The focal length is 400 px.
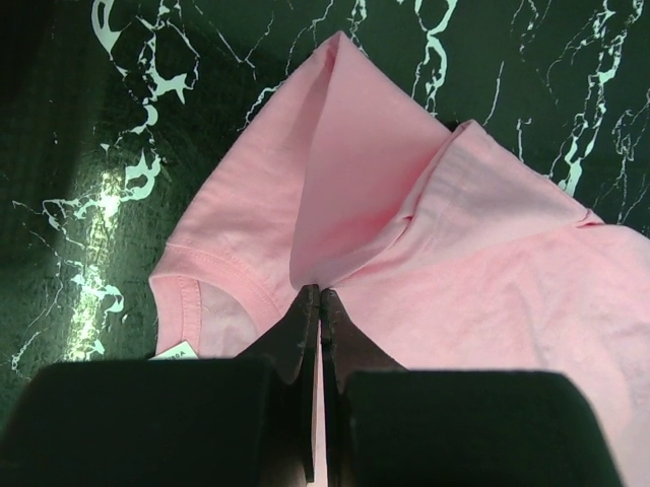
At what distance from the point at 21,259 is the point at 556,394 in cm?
25.1

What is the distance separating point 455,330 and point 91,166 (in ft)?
0.844

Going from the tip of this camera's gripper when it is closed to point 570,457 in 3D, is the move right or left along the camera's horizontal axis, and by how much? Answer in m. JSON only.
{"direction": "right", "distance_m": 0.021}

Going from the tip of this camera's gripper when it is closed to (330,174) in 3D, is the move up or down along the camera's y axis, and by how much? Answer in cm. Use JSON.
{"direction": "up", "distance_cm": 6.1}

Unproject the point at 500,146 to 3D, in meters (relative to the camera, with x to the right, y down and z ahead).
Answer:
(0.112, -0.065, 0.255)

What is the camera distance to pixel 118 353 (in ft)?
0.770

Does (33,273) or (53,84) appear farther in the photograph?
(33,273)

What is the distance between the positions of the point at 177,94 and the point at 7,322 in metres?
0.154

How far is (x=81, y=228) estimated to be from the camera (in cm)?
21.1

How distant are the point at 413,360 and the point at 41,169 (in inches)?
10.23

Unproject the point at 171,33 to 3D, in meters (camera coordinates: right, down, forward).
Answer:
(-0.078, -0.107, 0.197)

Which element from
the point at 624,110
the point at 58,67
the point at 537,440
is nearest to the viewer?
the point at 537,440

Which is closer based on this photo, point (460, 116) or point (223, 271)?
point (223, 271)

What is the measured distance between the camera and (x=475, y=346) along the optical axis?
0.304m

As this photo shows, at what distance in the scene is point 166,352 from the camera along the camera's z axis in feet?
0.790

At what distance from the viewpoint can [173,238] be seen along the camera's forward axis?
0.706ft

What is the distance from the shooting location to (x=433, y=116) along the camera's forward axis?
24.6 cm

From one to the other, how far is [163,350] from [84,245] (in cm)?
7.7

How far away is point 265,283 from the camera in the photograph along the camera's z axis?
0.243 meters

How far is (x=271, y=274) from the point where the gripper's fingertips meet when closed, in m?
0.099

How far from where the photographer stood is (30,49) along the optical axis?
0.603ft

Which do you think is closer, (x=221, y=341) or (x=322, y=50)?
(x=322, y=50)

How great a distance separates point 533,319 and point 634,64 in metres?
0.196

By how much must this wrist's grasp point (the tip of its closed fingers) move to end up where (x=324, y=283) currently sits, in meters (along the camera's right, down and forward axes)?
(0.001, -0.005, 0.006)

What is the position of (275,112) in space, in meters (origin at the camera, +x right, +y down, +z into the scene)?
(-0.028, -0.074, 0.217)

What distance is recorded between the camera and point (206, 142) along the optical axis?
0.706ft

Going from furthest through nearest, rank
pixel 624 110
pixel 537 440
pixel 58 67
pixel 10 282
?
pixel 624 110 → pixel 10 282 → pixel 58 67 → pixel 537 440
